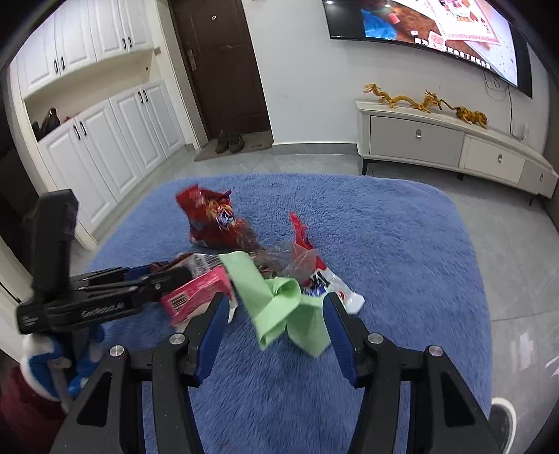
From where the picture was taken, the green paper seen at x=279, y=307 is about thirteen centimetres away.
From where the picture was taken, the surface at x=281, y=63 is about ninety-nine centimetres away.
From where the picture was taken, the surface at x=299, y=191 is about twenty-nine centimetres away.
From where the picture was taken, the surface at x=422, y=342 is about thirteen centimetres away.
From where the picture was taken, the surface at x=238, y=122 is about one hundred ninety-four centimetres away.
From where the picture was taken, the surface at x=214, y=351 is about eight centimetres away.
